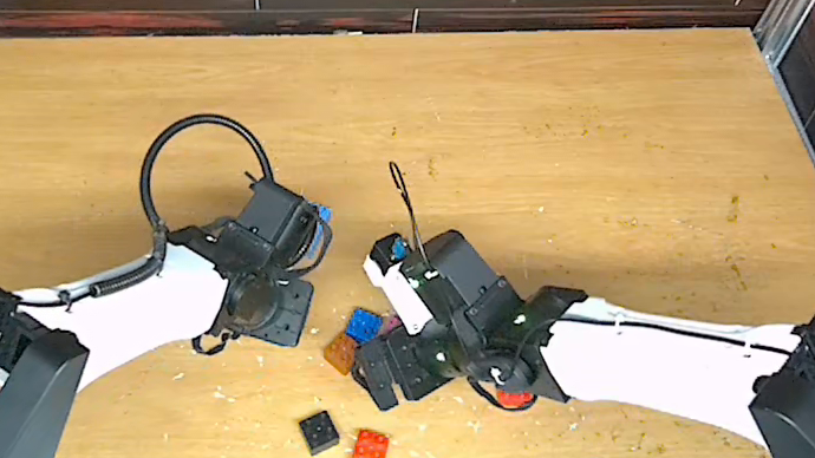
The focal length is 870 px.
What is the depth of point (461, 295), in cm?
70.6
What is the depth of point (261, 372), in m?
0.93
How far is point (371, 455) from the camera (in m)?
0.85
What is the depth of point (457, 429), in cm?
89.3
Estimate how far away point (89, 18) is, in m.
1.25
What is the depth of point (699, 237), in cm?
103.1
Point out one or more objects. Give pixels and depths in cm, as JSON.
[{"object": "black lego brick", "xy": [317, 430], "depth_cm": 86.8}, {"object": "red orange lego brick", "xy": [370, 451], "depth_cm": 85.7}]
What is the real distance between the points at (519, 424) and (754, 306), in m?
0.32
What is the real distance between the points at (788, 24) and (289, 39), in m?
0.69
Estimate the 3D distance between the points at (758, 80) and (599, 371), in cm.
77.7
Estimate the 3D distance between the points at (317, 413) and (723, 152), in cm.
63.8
